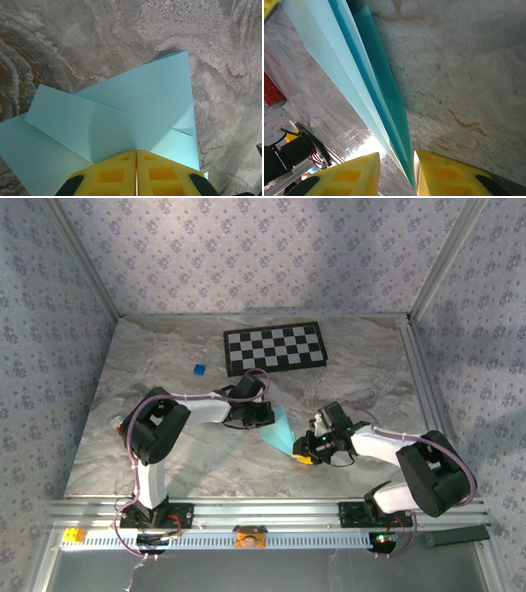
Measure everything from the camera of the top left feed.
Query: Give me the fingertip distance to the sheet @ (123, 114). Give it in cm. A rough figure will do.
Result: roughly 3 centimeters
